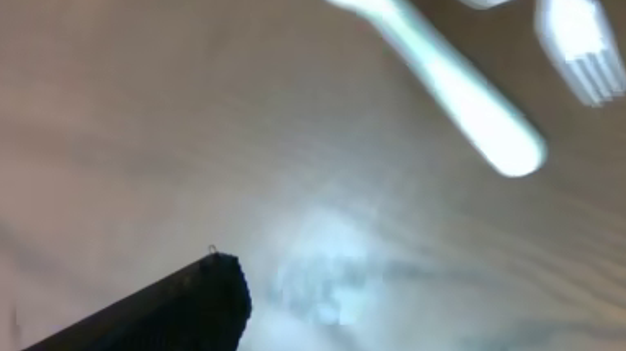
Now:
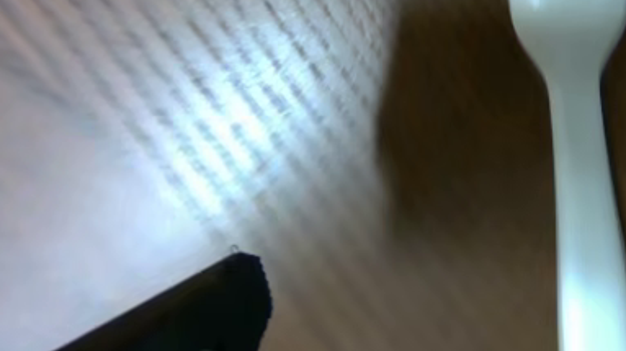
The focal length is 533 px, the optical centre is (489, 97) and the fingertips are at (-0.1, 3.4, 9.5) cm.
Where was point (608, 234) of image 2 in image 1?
[457, 67]
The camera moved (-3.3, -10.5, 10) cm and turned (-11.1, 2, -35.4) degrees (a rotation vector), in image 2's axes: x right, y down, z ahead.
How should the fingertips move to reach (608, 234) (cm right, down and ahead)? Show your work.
Match in image 1: (457, 67)
Lens distortion: small
Without the rotation = (457, 67) rotated by (11.1, -2, 35.4) degrees = (494, -52)
Shift in y = -52 − 234 = -286 px
Pixels from centre = -52 − 97 = -149 px
Depth = (focal length × move down − pixels from centre × move ahead) / shift = (533 × (-10.5) − (-149) × 10) / (-286) = (-5596.5 − (-1490)) / (-286) = -4106.5 / (-286) = 14.4 cm
Right of the camera = (x − centre x) × depth / focal length = (608 − 489) × 14.4 / 533 = 3.2 cm
Down from the camera = (y − centre y) × depth / focal length = (234 − 97) × 14.4 / 533 = 3.7 cm
Offset = (right, down, depth) − fingertips = (3.2, 3.7, 14.4) − (-0.1, 3.4, 9.5) = (3.3, 0.3, 4.9) cm
Between the fingers? no
